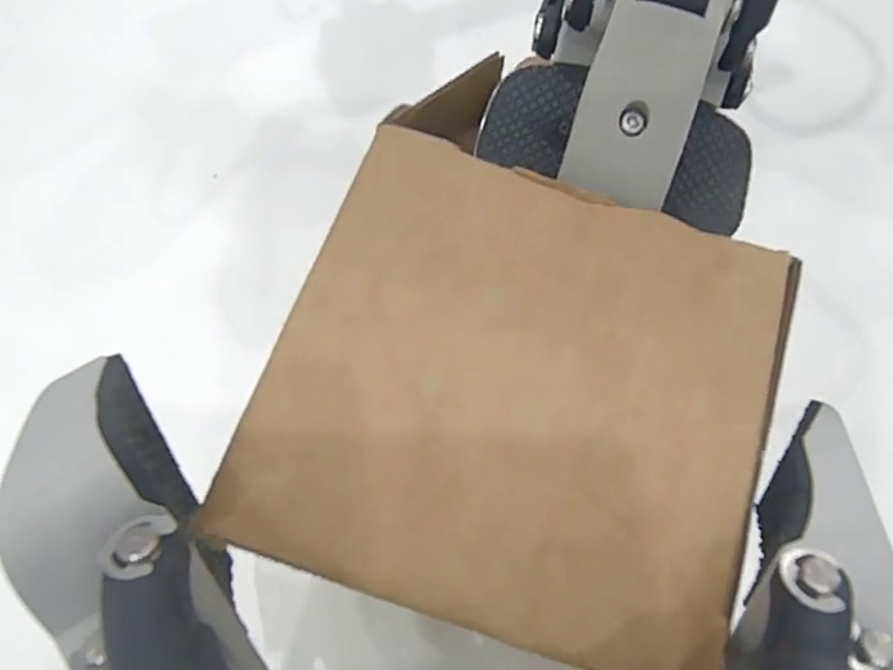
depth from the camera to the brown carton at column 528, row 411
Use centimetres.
9.9 centimetres
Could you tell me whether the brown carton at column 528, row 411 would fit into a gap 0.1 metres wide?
yes
